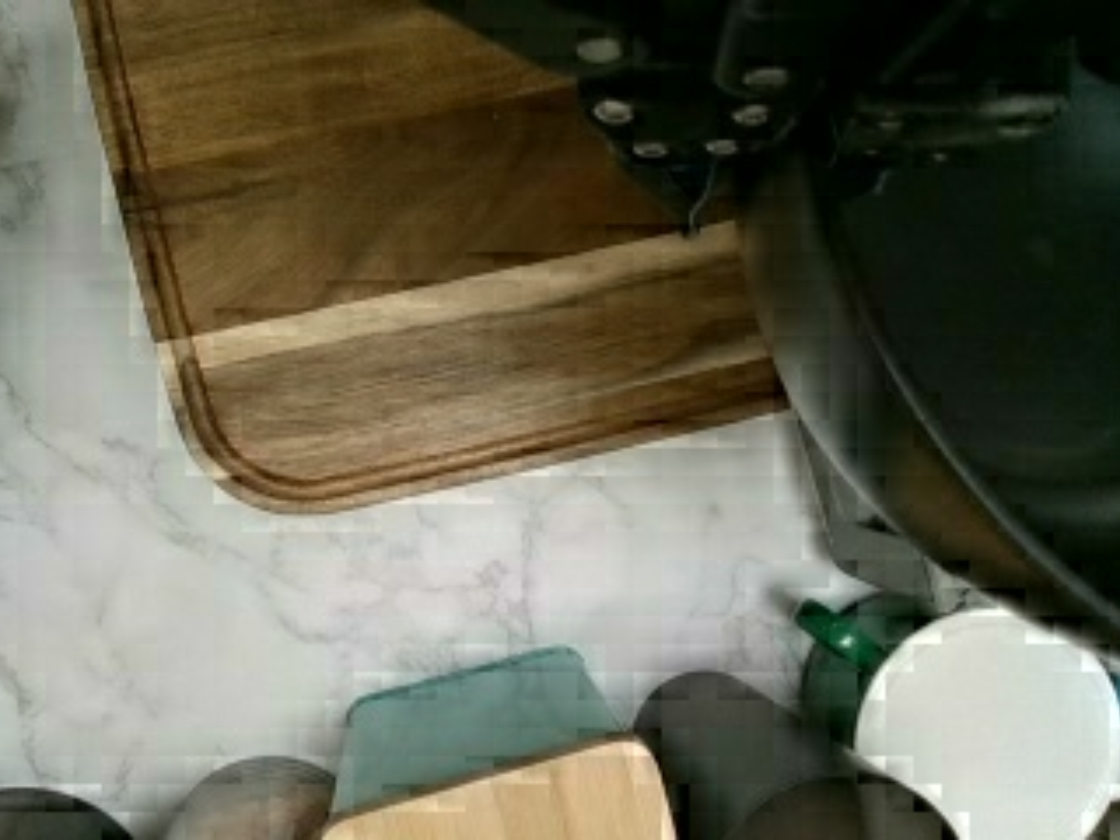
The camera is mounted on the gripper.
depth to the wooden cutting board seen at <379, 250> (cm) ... 47.6
